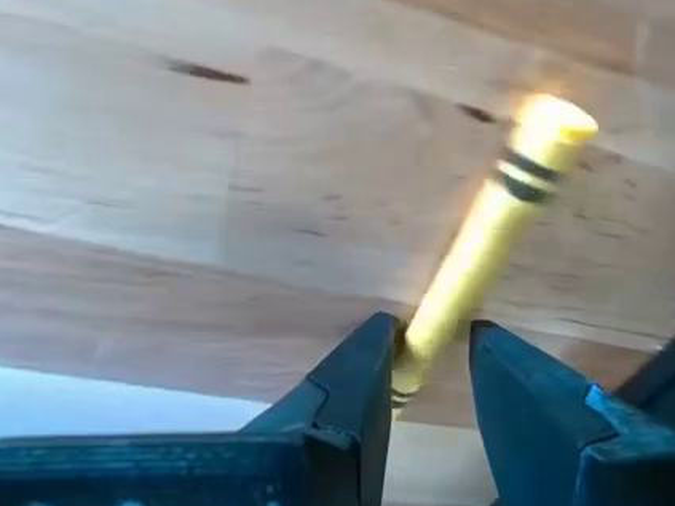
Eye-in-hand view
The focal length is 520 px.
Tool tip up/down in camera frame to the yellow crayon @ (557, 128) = up
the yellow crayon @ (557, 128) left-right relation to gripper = right
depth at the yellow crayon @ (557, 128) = 0.074 metres
